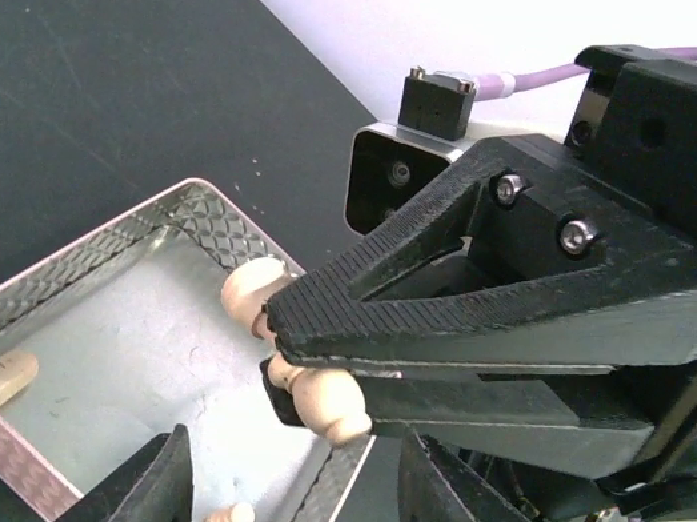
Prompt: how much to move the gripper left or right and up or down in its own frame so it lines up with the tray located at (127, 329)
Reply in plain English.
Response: Move 9.2 cm to the left and 7.2 cm down.

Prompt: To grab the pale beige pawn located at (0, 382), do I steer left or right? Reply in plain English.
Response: Easy: left.

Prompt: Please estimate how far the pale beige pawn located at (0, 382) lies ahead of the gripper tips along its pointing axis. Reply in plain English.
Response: That'd be 10.2 cm.

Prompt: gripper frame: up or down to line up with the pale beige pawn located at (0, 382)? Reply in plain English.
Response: Move down.

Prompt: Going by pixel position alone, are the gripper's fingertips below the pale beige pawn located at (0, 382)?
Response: Yes.

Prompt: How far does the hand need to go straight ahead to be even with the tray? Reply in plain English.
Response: Estimated 16.8 cm.

